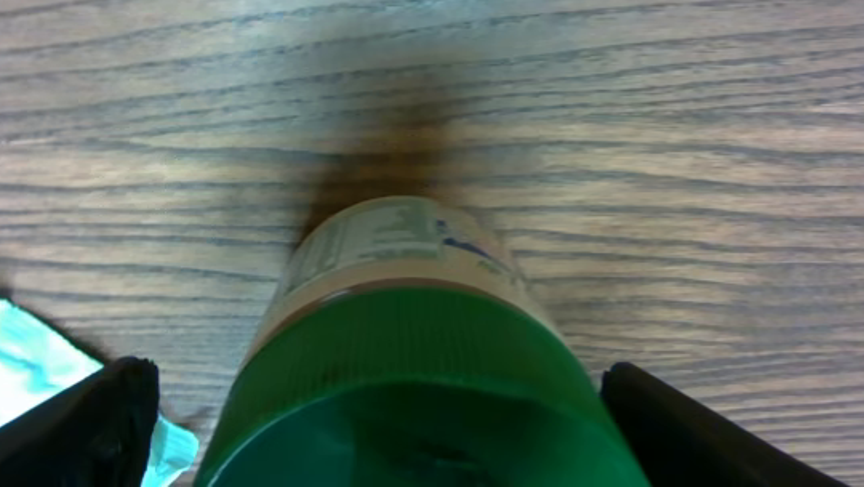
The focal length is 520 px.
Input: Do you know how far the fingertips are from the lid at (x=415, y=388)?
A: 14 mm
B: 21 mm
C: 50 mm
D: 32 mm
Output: D
